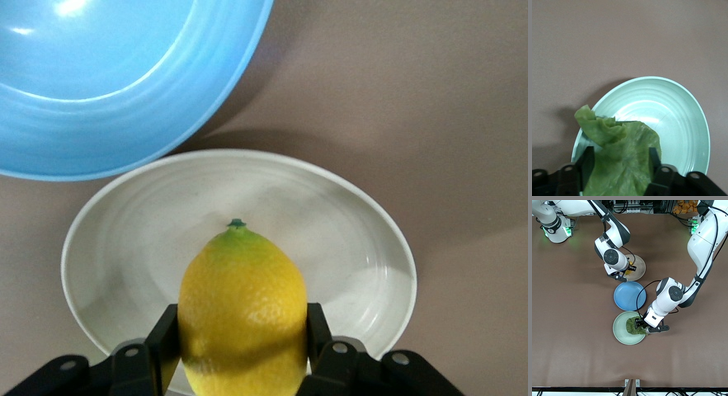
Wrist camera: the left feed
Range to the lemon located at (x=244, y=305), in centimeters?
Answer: It's 12.7 centimeters away.
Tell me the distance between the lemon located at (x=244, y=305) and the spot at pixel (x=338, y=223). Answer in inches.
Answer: It's about 2.5 inches.
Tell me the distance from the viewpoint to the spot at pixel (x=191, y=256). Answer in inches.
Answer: Maybe 7.1 inches.
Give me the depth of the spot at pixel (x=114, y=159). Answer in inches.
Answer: It's about 5.2 inches away.
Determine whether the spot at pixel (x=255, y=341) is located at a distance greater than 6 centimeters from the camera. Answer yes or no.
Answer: yes
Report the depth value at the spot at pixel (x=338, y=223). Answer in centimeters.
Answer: It's 16.1 centimeters away.
